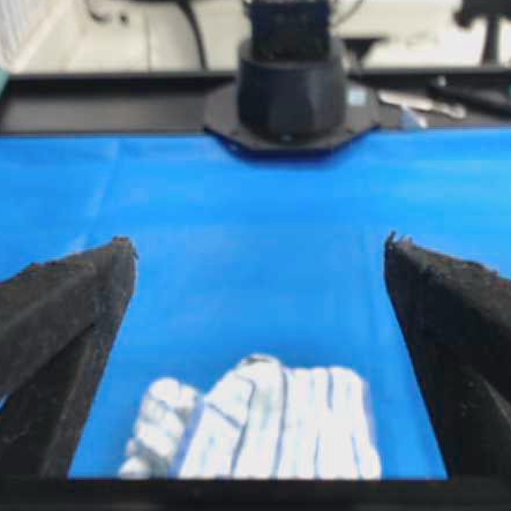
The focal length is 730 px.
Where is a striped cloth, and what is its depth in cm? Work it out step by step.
Position in the image: (273, 421)
Edge pixels: (139, 416), (372, 418)
Apparent size = √((372 - 139)² + (418 - 416)²) = 233 px
True size ≈ 14.8 cm
Depth = focal length · true size / apparent size = 730 · 14.8 / 233 = 46.4 cm
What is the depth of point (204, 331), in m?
0.564
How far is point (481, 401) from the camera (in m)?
0.131
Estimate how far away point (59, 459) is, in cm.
12.5
